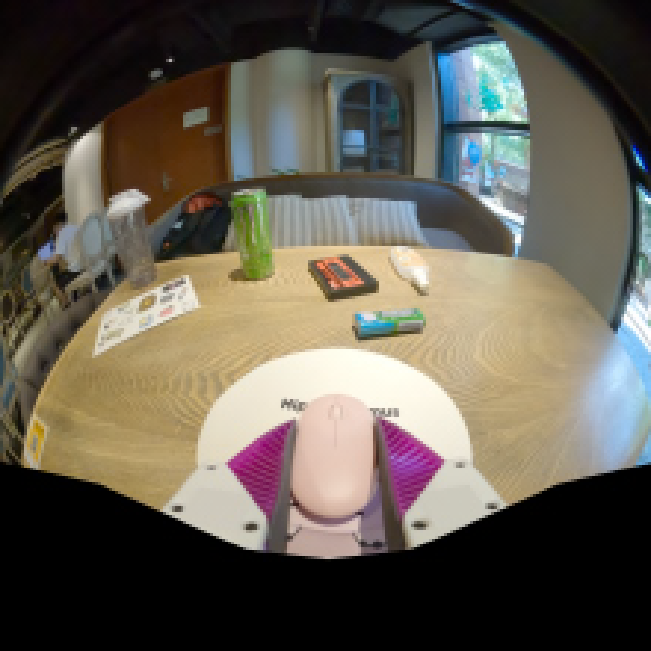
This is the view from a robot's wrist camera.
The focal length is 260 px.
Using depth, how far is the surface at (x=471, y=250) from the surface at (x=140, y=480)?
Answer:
About 1.342 m.
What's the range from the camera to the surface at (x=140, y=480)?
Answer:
About 0.148 m.
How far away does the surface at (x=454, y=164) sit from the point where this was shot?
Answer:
About 1.694 m.
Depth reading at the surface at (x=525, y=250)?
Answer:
About 0.975 m.
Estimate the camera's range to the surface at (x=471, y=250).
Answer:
About 1.052 m.
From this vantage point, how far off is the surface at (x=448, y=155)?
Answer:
About 1.702 m.
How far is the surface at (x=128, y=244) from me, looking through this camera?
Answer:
About 0.383 m.
